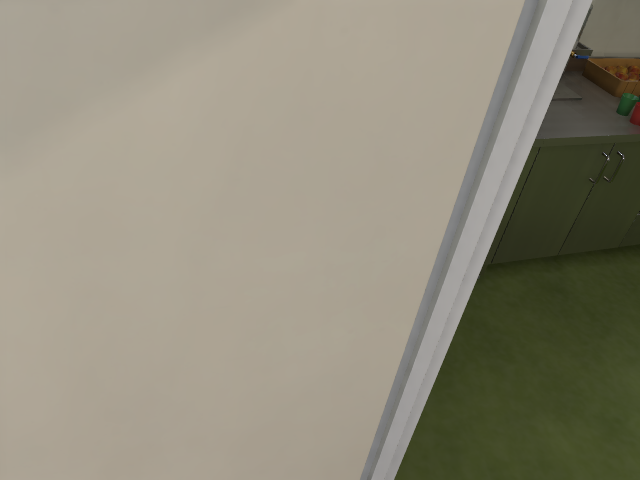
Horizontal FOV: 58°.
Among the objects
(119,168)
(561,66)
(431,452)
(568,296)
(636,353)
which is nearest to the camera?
(119,168)

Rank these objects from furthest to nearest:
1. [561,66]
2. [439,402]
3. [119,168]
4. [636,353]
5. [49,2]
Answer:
[636,353] → [439,402] → [561,66] → [119,168] → [49,2]

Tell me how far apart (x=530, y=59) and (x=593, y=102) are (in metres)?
2.645

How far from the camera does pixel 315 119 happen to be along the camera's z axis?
48.0 cm

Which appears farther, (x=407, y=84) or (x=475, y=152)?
(x=475, y=152)

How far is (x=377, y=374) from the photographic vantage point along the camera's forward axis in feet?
2.445

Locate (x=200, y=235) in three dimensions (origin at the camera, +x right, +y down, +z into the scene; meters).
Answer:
(-0.107, -0.004, 0.522)

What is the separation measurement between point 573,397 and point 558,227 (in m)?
0.858

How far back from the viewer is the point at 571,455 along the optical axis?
7.460ft

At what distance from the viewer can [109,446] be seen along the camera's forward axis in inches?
26.77

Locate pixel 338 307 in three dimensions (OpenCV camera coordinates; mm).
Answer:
(20, 74, 640)

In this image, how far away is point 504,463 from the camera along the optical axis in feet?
7.233

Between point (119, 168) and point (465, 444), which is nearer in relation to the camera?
point (119, 168)

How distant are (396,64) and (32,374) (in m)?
0.451

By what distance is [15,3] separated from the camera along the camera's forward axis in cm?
36.5

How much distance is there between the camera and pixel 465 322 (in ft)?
9.098

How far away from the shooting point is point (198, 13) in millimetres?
400

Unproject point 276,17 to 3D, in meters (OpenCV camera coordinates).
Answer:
(-0.031, -0.159, 0.417)

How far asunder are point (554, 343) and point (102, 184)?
8.763 ft

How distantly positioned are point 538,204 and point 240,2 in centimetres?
259.6

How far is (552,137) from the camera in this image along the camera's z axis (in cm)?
249.2

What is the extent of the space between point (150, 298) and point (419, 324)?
1.240ft
